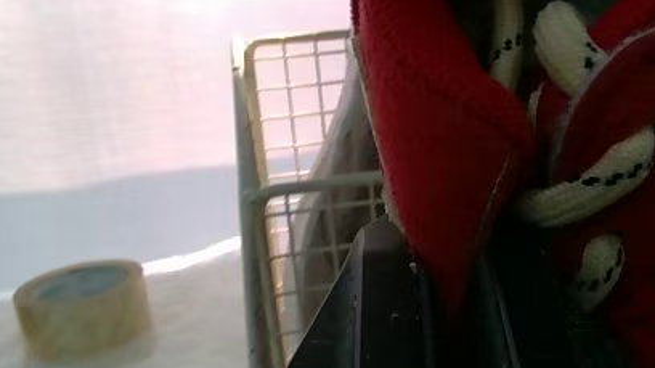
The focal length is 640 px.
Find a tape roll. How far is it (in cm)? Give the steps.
Location: (77, 310)
Edge pixels: (21, 325), (146, 294)
Span in pixels = √((146 − 21)² + (325 − 294)²) = 129 px
True span ≈ 10.3 cm
Depth = focal length × true span ÷ span in pixels = 640 × 10.3 ÷ 129 = 51.1 cm
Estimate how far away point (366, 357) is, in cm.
6.3
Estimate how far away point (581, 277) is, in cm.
7.6
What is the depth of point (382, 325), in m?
0.065
